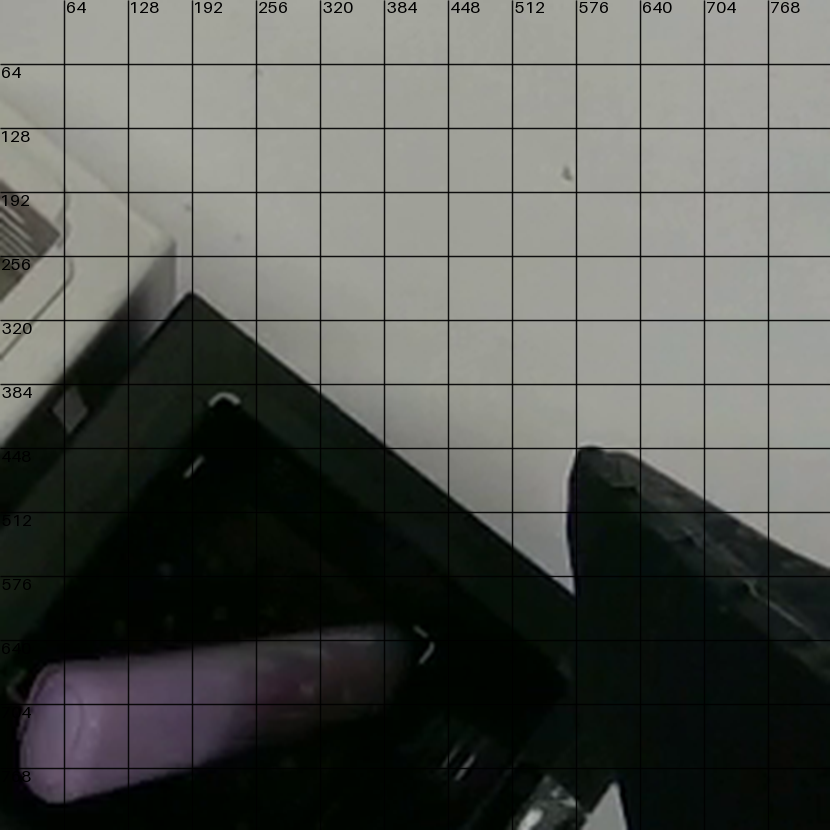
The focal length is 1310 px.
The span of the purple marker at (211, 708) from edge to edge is 2.3 centimetres.
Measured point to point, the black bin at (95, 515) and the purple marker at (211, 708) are 5.1 centimetres apart.
